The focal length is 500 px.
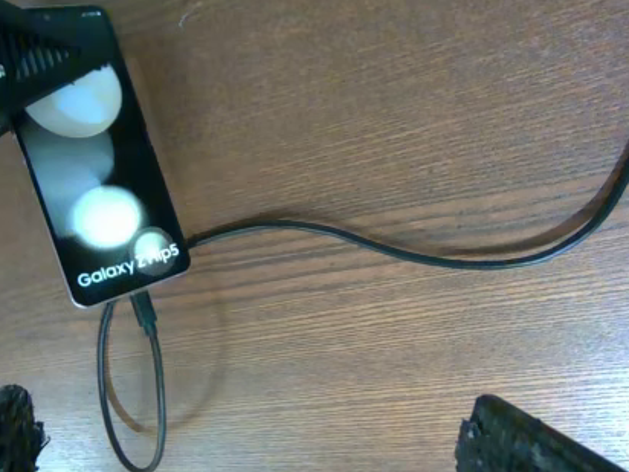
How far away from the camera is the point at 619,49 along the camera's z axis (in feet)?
0.782

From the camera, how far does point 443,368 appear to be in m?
0.271

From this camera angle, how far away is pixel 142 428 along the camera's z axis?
31.8 cm

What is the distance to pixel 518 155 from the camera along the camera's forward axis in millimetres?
252

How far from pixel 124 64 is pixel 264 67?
3.16 inches

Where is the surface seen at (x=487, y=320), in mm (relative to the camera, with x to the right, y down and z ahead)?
(87, 43, 263)

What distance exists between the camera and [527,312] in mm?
259

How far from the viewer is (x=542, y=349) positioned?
259 millimetres

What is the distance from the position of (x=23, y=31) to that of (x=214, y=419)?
0.800 ft

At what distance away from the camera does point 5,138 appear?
32.0 centimetres

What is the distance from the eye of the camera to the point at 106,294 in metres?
0.259

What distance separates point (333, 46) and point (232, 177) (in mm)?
90

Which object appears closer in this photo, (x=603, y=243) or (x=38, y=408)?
(x=603, y=243)

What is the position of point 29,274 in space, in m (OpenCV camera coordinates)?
(-0.200, 0.027, 0.327)

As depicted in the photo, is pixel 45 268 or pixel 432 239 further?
pixel 45 268

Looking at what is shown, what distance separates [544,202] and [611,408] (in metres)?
0.104

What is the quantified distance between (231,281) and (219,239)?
27 mm

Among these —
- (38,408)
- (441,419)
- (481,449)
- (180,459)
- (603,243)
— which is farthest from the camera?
(38,408)

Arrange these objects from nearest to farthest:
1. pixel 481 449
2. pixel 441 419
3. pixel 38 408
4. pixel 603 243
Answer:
pixel 481 449 → pixel 603 243 → pixel 441 419 → pixel 38 408

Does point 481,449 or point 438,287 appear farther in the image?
point 438,287

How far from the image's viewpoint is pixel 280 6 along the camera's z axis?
0.882ft

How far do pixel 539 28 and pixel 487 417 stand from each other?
0.697 ft

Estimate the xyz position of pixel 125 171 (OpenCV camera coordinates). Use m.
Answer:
(-0.105, -0.036, 0.266)
